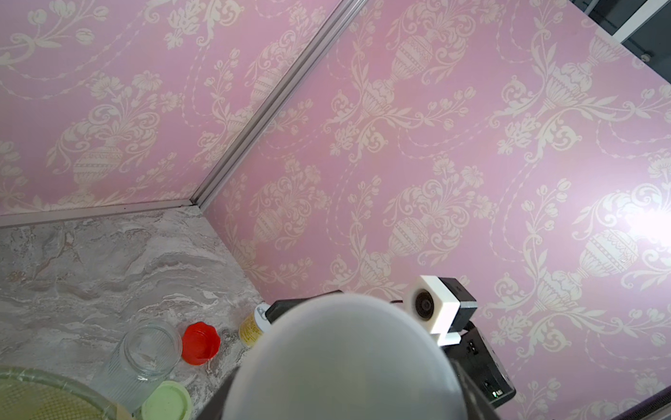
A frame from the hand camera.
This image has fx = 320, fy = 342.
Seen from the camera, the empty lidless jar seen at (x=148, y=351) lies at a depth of 463 millimeters.
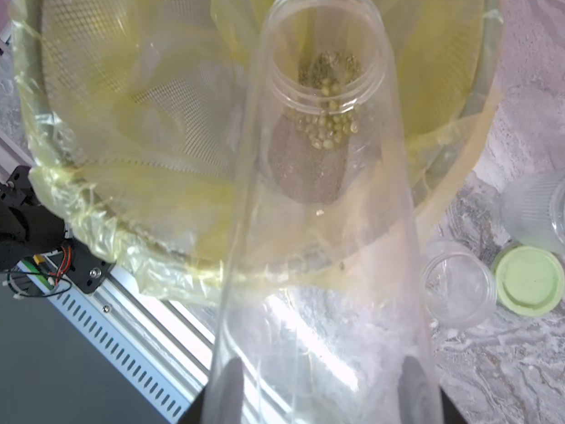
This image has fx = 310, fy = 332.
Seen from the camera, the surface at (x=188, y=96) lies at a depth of 275 millimeters.
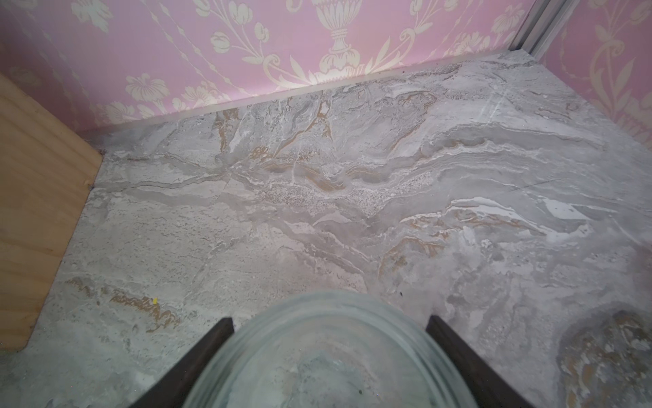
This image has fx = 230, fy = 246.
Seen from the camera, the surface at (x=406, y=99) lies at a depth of 318 millimeters.
